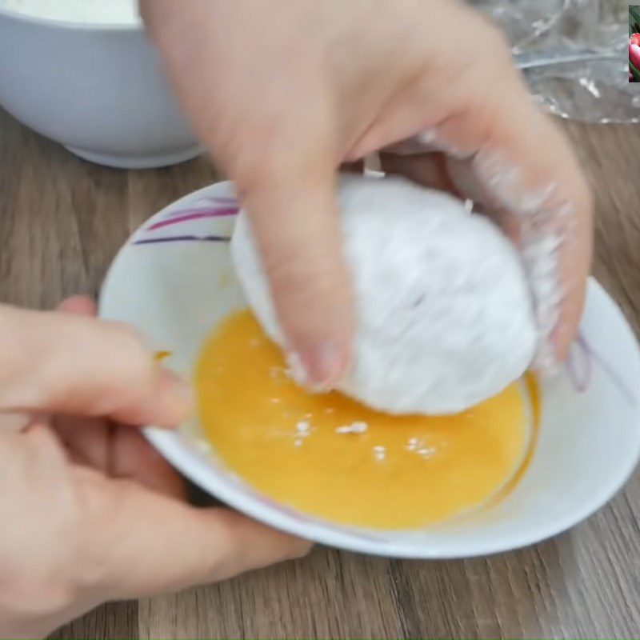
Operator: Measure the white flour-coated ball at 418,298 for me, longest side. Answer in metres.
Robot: 0.076 metres.
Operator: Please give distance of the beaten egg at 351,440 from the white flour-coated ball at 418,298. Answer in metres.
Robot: The distance is about 0.048 metres.
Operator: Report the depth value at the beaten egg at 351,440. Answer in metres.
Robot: Close to 0.300 metres.
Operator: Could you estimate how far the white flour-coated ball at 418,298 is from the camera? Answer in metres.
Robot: Approximately 0.272 metres.
